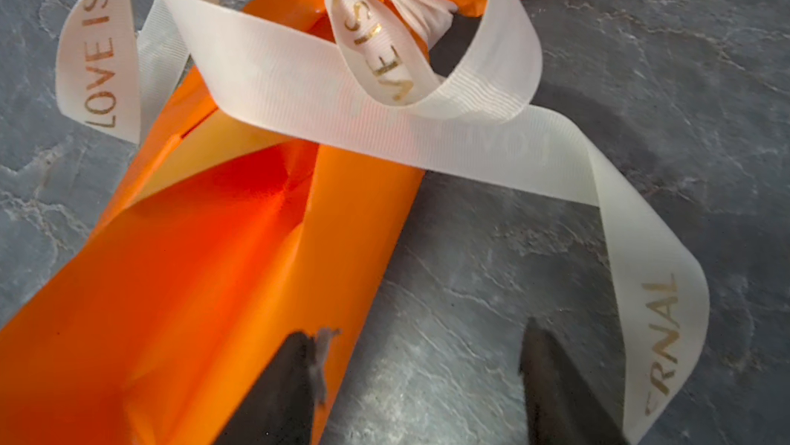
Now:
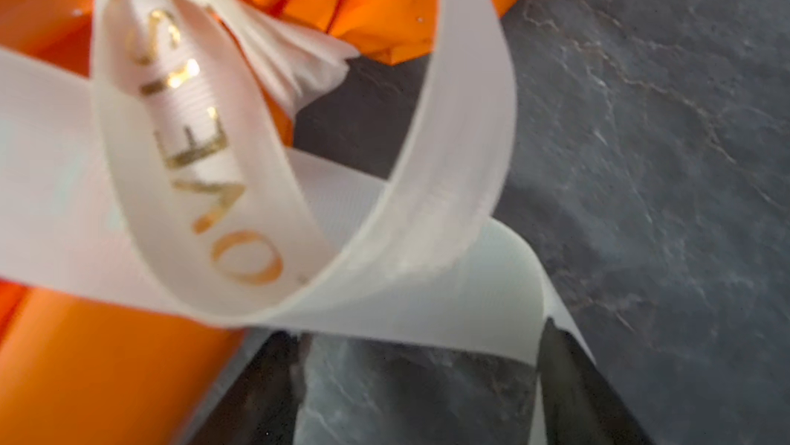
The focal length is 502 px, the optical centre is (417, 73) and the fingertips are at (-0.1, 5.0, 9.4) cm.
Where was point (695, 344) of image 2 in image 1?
[742, 202]
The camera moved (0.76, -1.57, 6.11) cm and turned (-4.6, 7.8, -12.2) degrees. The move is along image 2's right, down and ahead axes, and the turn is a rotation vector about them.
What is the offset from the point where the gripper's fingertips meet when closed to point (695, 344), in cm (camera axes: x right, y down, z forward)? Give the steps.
Match in image 1: (742, 202)
Lens distortion: small
Corrected for the turn = (742, 202) rotated by (4.6, -7.8, 12.2) degrees = (621, 205)
Shift in y = 205 - 344 = -139 px
Pixels from centre = 205 - 73 = 132 px
Depth = (focal length · move down - pixels from centre · move ahead) / shift = (502 · (-1.57) - 132 · 6.11) / (-139) = (-788.14 - 806.52) / (-139) = -1594.66 / (-139) = 11.5 cm
Right of the camera ≈ 6.3 cm
Down from the camera ≈ 5.8 cm
From the fingertips = (right, down, depth) - fingertips = (6.3, 5.8, 11.5) - (-0.1, 5.0, 9.4) = (6.4, 0.8, 2.1) cm
Between the fingers? no
